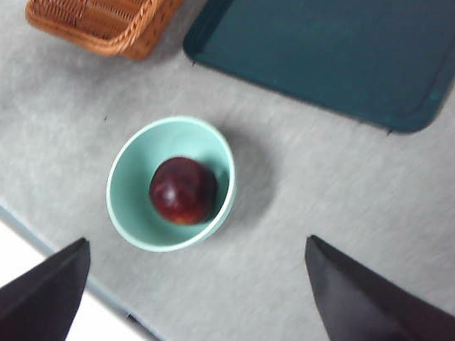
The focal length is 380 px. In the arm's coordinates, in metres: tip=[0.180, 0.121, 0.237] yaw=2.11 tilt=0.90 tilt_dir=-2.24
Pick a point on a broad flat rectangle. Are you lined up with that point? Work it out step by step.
Broad flat rectangle: pixel (325, 33)
Going straight down, the gripper lands at: (303, 304)
Offset right in the picture ≈ 0.050 m
Offset up in the picture ≈ 0.246 m
Picture right, in the arm's axes = (cos(yaw), sin(yaw)) = (cos(2.11), sin(2.11)) = (-0.513, 0.858)
Picture up, in the arm's axes = (-sin(yaw), cos(yaw)) = (-0.858, -0.513)
Move = offset right × picture right + offset up × picture up = 0.050 × (-0.513, 0.858) + 0.246 × (-0.858, -0.513) = (-0.237, -0.083) m
Target = tip + move = (0.180, 0.121) + (-0.237, -0.083) = (-0.057, 0.038) m
Length of the move = √((-0.237)² + (-0.083)²) = 0.251 m
Lined up (within 0.02 m)? 0.251 ≥ 0.02, so no
